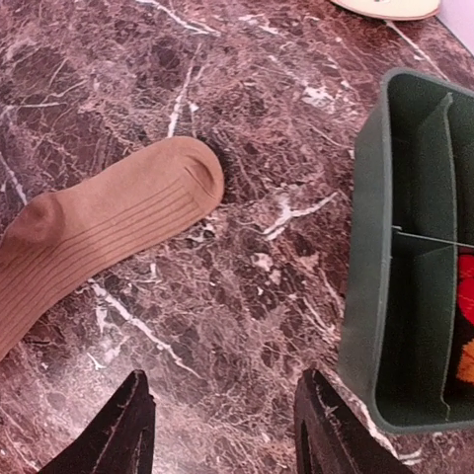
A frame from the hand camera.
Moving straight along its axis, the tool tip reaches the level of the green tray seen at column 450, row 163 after 0.140m.
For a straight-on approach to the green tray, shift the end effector 0.160m to the right and 0.048m up.
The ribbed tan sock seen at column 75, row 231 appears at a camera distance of 0.255m.
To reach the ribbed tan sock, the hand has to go left.
